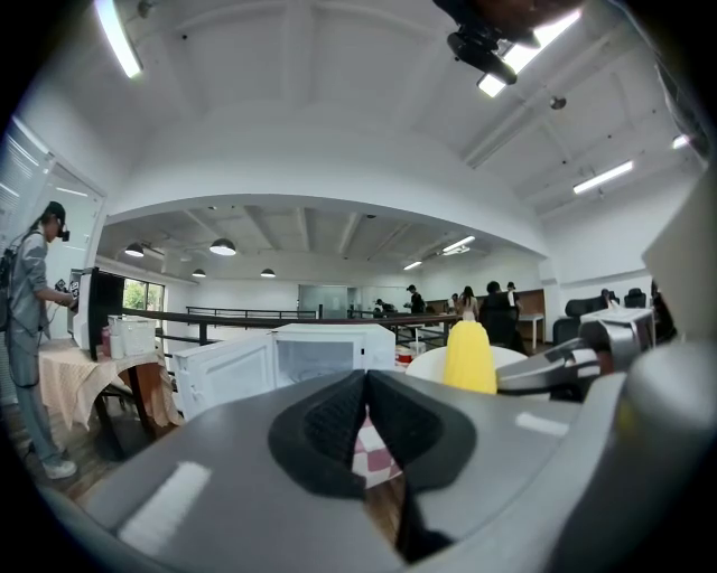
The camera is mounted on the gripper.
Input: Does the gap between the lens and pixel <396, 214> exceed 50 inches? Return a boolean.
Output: true
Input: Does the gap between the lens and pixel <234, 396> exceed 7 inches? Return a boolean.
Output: true
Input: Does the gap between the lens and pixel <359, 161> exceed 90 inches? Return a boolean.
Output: false
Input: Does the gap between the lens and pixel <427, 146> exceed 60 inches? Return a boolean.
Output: true
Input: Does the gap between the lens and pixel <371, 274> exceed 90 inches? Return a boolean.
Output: true
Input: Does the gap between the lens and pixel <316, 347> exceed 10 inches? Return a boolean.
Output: true
